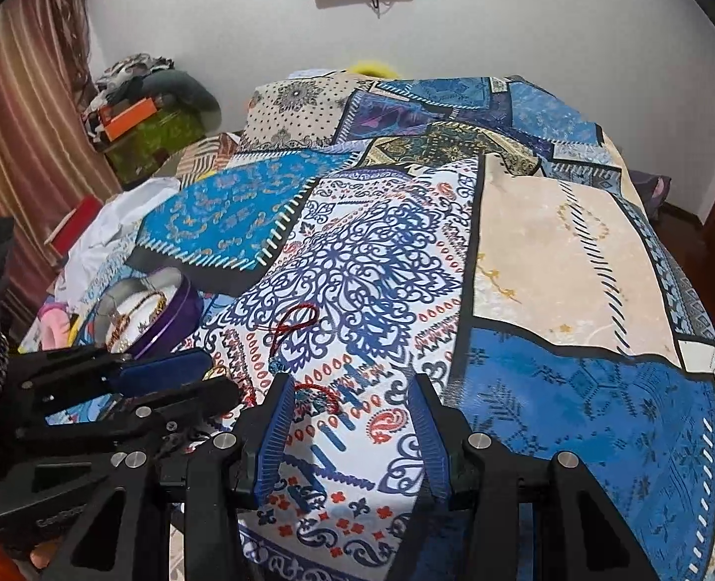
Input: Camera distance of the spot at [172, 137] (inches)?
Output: Roughly 49.8 inches
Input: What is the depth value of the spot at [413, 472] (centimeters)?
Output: Roughly 9.6 centimeters
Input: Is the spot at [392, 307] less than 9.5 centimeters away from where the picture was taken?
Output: Nope
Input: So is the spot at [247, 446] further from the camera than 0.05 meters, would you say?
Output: Yep
